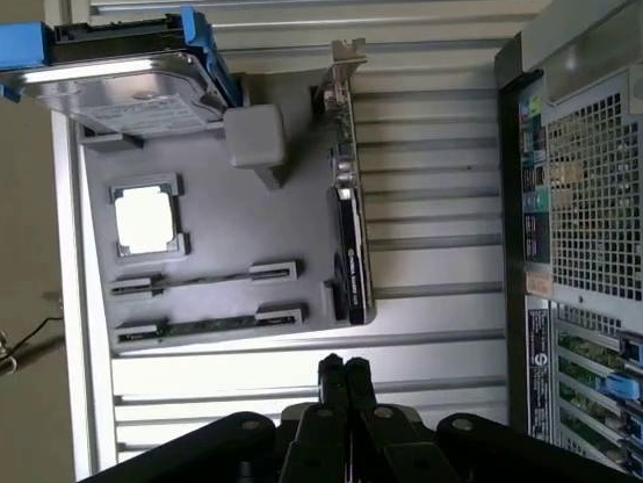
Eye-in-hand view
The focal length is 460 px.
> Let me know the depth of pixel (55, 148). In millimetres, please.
around 364 millimeters
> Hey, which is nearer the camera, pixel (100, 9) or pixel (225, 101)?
pixel (225, 101)
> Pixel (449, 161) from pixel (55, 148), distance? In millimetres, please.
around 321 millimeters
